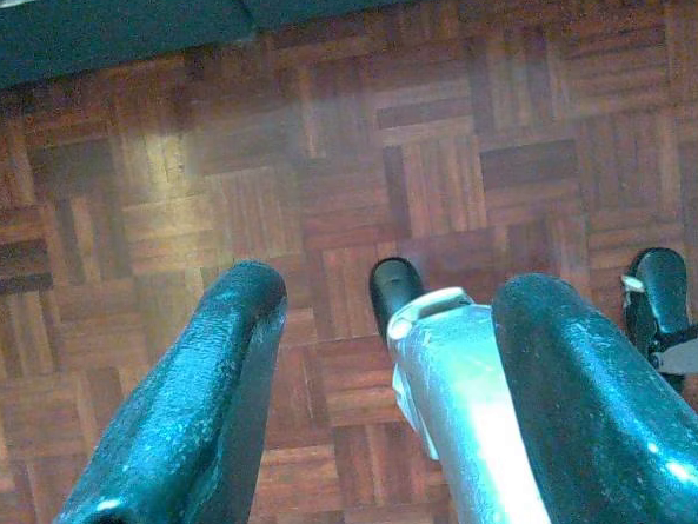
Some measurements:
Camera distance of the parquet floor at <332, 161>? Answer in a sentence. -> The depth of the parquet floor at <332, 161> is 66.2 cm.
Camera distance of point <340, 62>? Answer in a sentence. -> The depth of point <340, 62> is 64.7 cm.
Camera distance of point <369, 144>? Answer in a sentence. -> The depth of point <369, 144> is 65.5 cm.
